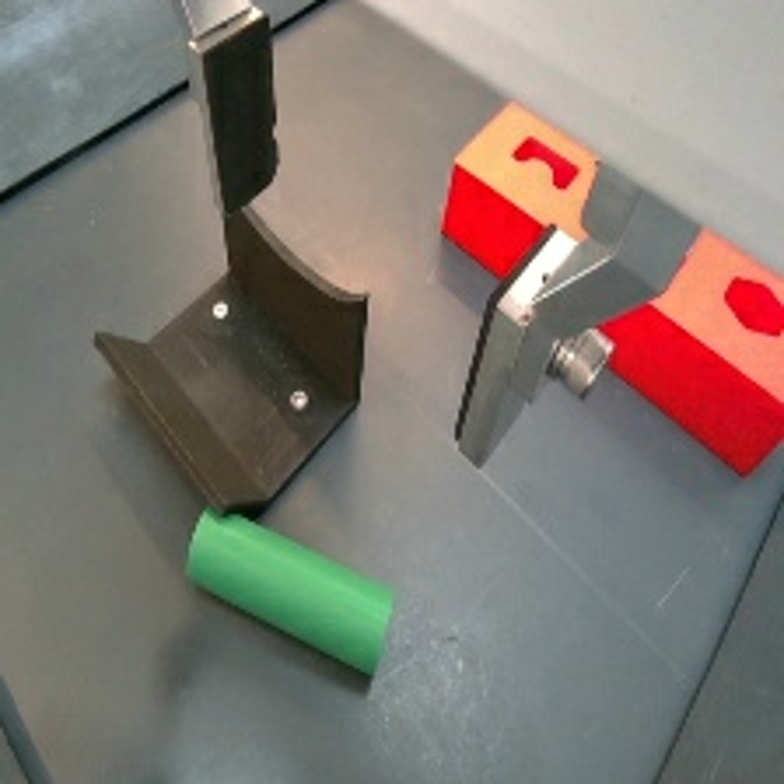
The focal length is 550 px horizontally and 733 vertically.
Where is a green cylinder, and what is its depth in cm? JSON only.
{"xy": [309, 596], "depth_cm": 25.7}
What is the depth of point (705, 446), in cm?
33.2
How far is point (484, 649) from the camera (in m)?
0.277
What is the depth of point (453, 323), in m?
0.373
